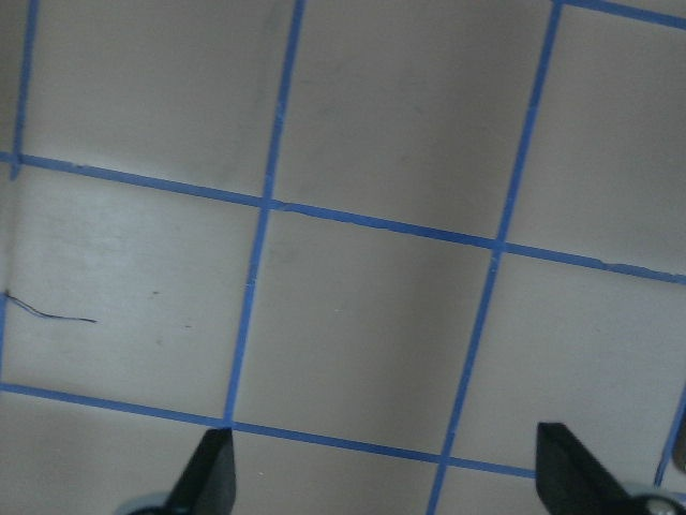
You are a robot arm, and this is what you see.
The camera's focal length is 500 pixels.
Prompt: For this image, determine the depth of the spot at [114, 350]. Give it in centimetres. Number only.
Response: 51.3

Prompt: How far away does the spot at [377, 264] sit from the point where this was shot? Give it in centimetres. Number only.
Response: 50.3

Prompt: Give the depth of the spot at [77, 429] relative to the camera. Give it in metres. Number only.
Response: 0.527

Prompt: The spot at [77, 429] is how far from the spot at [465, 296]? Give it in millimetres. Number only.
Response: 435

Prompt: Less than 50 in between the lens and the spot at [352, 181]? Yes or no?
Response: Yes.

